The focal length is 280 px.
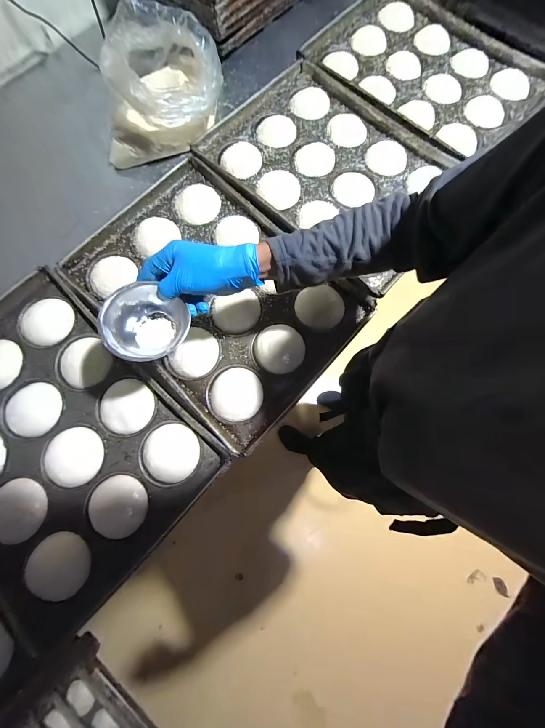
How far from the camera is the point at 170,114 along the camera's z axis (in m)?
0.542

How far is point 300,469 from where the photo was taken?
1.379 metres

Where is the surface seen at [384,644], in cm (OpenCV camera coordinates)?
(47.5, 118.2, 117.5)

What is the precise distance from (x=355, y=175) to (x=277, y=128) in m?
0.212

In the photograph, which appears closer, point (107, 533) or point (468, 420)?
point (468, 420)

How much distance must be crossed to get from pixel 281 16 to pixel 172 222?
0.728 m

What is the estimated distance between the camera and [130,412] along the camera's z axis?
0.489 metres

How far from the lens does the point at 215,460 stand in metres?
0.475

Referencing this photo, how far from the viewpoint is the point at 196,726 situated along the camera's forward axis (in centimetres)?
98.7

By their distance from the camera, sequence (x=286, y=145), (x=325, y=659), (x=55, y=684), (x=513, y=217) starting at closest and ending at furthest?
(x=513, y=217) → (x=286, y=145) → (x=55, y=684) → (x=325, y=659)

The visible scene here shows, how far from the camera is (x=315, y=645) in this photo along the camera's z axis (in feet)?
3.817

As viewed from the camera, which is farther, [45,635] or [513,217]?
[45,635]

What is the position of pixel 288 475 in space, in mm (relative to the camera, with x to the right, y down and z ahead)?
(76, 544, 1354)

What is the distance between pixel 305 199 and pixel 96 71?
676 mm

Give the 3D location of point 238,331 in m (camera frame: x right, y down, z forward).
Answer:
(-0.066, -0.064, 0.533)

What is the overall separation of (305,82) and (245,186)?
1.134 ft

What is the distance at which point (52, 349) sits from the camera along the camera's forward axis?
51.2 cm

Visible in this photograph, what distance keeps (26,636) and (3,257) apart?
746mm

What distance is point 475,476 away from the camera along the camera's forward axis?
236 millimetres

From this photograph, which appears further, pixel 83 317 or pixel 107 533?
pixel 83 317

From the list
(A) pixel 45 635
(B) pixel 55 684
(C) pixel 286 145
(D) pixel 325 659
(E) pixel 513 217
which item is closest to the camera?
(E) pixel 513 217

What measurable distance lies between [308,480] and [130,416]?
0.961 meters

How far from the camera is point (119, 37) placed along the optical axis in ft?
1.737
